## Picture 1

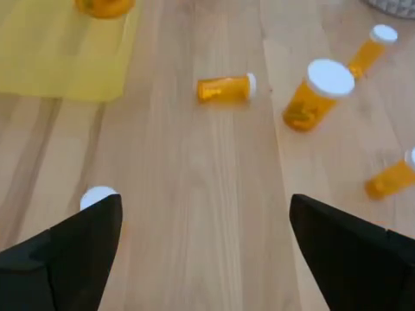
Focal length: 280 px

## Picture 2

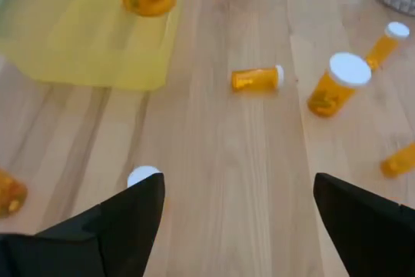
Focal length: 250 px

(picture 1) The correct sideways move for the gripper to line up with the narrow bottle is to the right.
